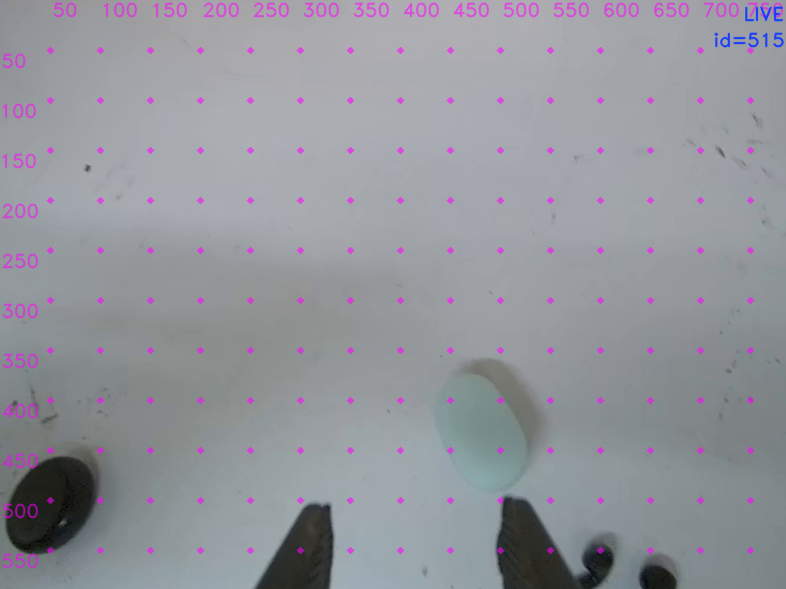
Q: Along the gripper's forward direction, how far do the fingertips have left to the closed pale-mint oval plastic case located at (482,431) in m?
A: Estimated 0.140 m.
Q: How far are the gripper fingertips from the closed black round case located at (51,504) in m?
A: Around 0.311 m, I'd say.
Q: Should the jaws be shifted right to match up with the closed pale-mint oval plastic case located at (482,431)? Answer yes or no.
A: Yes.
